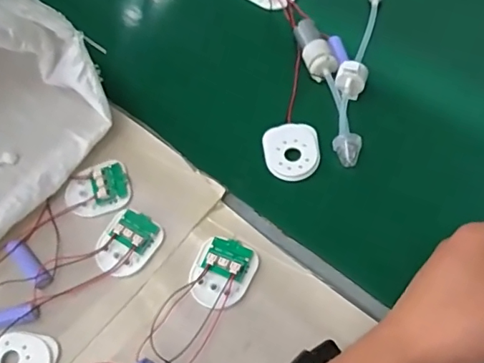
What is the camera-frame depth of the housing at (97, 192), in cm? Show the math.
Edge pixels: (64, 202), (129, 180)
Physical size across the view ~ 6.0 cm
Size in pixels = sqrt((129 - 64)**2 + (202 - 180)**2) = 69 px
Focal length ~ 510 px
Depth = focal length * physical size / size in pixels = 510 * 6.0 / 69 = 44.3 cm
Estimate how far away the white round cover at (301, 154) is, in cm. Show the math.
Edge pixels: (291, 123), (291, 182)
Physical size across the view ~ 5.3 cm
Size in pixels = 182 - 123 = 59 px
Depth = focal length * physical size / size in pixels = 510 * 5.3 / 59 = 45.8 cm
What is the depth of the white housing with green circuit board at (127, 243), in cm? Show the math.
Edge pixels: (144, 214), (102, 271)
Physical size across the view ~ 5.9 cm
Size in pixels = sqrt((144 - 102)**2 + (271 - 214)**2) = 71 px
Depth = focal length * physical size / size in pixels = 510 * 5.9 / 71 = 42.4 cm
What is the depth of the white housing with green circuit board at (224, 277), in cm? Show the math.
Edge pixels: (238, 240), (205, 307)
Physical size across the view ~ 5.9 cm
Size in pixels = sqrt((238 - 205)**2 + (307 - 240)**2) = 75 px
Depth = focal length * physical size / size in pixels = 510 * 5.9 / 75 = 40.1 cm
